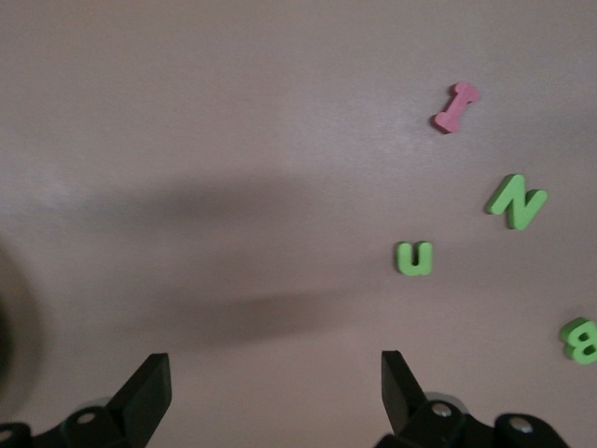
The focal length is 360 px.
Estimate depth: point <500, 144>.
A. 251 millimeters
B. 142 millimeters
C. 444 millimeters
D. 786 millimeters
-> A
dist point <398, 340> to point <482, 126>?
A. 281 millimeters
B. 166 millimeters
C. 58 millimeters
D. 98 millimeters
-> B
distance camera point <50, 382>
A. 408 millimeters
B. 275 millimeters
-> B
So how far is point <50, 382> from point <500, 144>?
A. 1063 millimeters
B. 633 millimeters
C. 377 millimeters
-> C
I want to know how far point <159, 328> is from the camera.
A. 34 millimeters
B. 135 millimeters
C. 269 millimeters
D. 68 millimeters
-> C
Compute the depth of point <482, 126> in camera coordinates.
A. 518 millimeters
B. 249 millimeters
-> B
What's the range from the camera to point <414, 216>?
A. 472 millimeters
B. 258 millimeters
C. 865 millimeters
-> B
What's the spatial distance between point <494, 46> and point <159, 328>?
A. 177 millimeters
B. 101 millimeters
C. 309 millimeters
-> C
